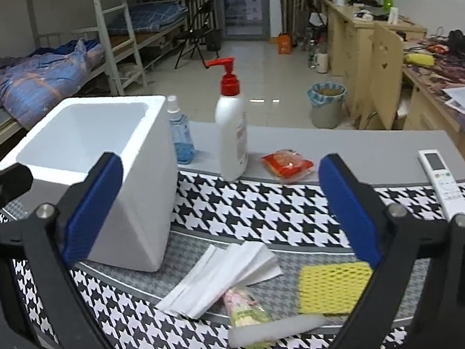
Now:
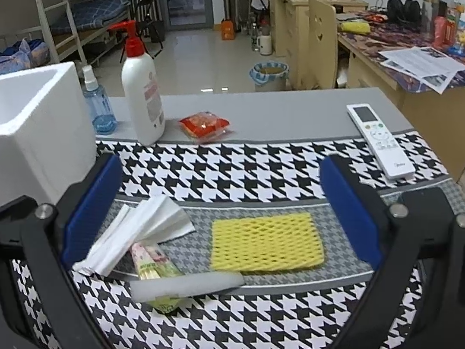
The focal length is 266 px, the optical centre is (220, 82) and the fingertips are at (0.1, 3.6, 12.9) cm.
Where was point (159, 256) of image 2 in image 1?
[252, 301]
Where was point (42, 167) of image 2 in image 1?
[140, 222]
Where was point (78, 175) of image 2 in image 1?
[164, 216]
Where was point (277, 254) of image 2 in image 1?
[357, 298]
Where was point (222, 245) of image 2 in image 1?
[311, 290]
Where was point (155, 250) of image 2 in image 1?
[247, 295]
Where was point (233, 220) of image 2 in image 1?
[320, 266]
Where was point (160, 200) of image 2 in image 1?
[256, 249]
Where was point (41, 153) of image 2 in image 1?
[140, 207]
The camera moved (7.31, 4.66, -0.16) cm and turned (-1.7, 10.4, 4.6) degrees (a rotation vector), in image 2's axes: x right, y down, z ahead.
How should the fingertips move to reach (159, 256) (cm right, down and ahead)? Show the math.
In image 1: (252, 301)
Lens distortion: too large to triangulate
Depth by eye ≈ 21.3 cm
Right of the camera ≈ -5.9 cm
Down from the camera ≈ 16.9 cm
Offset = (right, down, depth) − fingertips = (-5.9, 16.9, 21.3) − (0.1, 3.6, 12.9) = (-6.0, 13.3, 8.4) cm
Would the fingertips close on that exact spot? no
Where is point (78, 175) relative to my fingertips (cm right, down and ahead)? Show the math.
In image 1: (164, 216)
Lens distortion: too large to triangulate
Depth by eye ≈ 29.8 cm
Right of the camera ≈ -18.7 cm
Down from the camera ≈ 12.1 cm
Offset = (right, down, depth) − fingertips = (-18.7, 12.1, 29.8) − (0.1, 3.6, 12.9) = (-18.8, 8.5, 16.9) cm
Would the fingertips close on that exact spot? no
